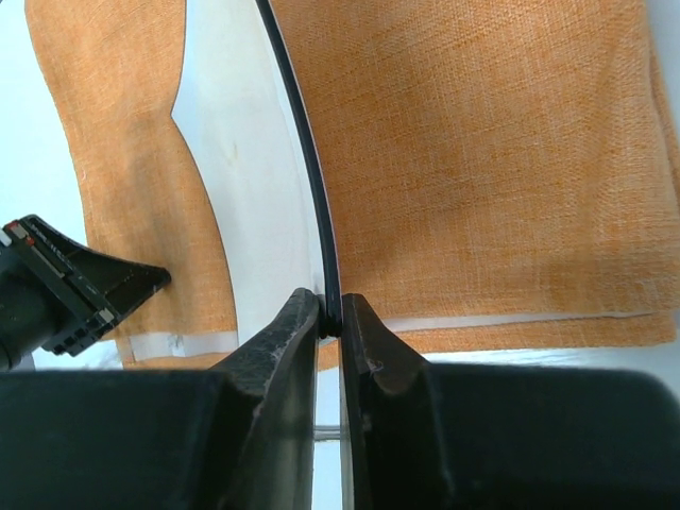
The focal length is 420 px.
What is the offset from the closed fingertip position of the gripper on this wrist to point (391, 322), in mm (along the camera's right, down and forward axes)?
(35, 24, 103)

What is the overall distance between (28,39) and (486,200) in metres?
0.51

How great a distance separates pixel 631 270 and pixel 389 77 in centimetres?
15.4

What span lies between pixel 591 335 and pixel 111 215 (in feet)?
1.25

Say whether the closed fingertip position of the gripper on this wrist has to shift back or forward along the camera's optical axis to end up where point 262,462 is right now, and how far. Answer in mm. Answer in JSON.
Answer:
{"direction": "back", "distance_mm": 95}

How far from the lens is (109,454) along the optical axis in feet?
0.09

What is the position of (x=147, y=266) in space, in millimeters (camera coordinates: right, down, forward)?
(-158, 12, 343)

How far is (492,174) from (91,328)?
27.7 centimetres

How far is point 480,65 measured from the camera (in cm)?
20.4

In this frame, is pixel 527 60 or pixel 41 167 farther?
pixel 41 167

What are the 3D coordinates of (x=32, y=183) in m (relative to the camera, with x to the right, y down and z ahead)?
(-0.357, -0.080, 0.479)

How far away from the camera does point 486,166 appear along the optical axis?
210mm

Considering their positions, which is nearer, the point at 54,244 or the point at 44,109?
the point at 54,244

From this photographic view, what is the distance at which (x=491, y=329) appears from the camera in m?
0.22

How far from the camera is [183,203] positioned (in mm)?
332

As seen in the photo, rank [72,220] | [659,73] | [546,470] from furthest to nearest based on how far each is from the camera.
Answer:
[72,220], [659,73], [546,470]

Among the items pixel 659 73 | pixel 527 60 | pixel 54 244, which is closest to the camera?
pixel 659 73

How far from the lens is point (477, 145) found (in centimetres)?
21.1

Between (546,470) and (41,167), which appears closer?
(546,470)

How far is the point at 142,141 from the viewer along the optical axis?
0.35m

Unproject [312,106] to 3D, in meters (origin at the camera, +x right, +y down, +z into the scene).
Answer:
(-0.016, -0.090, 0.258)

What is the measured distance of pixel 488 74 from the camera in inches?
7.99

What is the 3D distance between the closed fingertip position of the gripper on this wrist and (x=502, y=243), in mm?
109

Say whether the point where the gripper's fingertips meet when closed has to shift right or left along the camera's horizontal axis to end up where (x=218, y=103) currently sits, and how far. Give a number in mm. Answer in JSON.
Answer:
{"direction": "left", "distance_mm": 81}

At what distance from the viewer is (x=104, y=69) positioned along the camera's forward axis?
35.6 cm

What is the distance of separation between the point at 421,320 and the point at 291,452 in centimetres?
17.7

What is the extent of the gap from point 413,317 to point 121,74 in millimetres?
313
